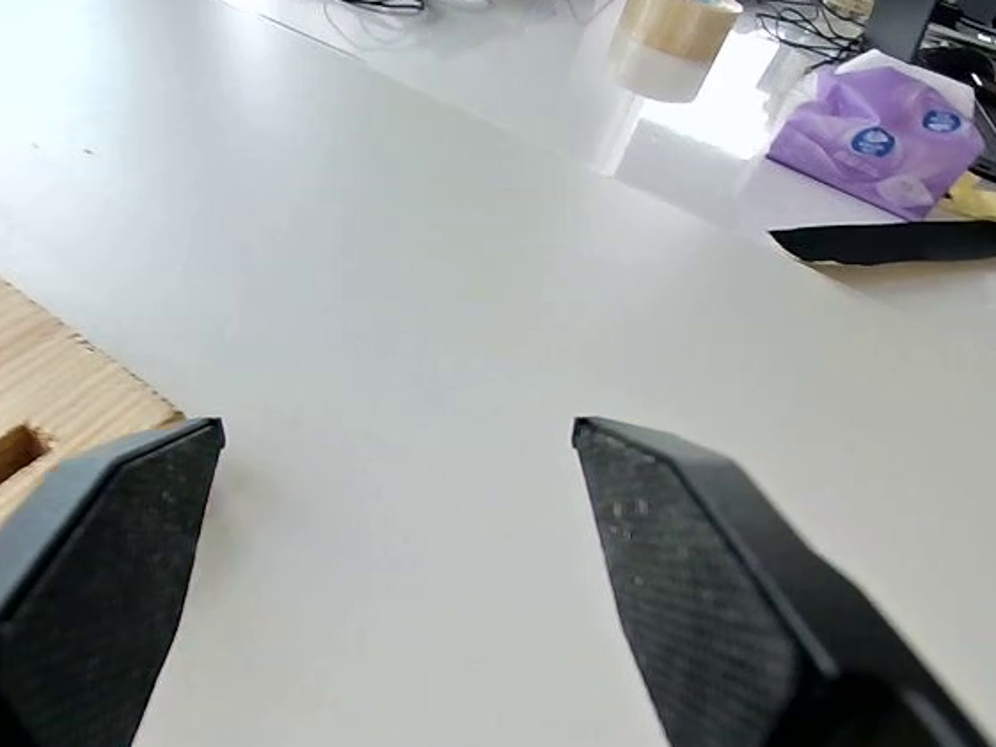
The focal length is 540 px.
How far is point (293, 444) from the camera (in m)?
0.183
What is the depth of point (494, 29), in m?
0.497
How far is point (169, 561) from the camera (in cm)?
8.1
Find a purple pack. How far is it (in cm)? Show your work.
Position in the image: (874, 125)
Opposite edges: (796, 90), (968, 168)
Apparent size = sqrt((968 - 796)^2 + (168 - 90)^2) = 189 px
Actual size: about 12.5 cm
Depth = focal length * actual size / apparent size = 540 * 12.5 / 189 = 35.7 cm
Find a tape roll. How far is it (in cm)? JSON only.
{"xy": [677, 13], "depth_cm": 52.5}
